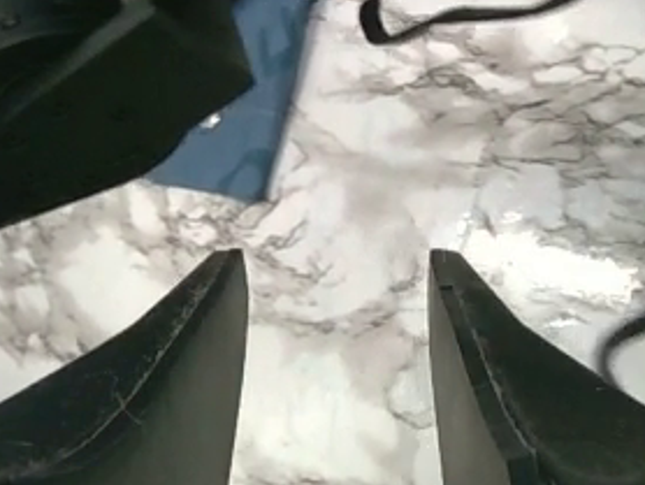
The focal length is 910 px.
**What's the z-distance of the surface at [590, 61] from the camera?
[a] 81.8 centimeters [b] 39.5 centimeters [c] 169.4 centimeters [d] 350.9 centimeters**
[b]

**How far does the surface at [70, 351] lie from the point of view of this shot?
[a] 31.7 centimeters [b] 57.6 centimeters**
[b]

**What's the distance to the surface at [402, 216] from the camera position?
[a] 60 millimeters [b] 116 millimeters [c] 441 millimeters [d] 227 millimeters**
[c]

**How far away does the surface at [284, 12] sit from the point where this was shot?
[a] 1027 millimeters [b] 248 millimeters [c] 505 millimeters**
[c]

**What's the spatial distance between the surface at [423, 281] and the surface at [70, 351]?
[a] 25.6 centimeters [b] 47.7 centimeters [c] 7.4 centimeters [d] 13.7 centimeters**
[a]

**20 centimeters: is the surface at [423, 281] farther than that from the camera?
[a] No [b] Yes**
[b]

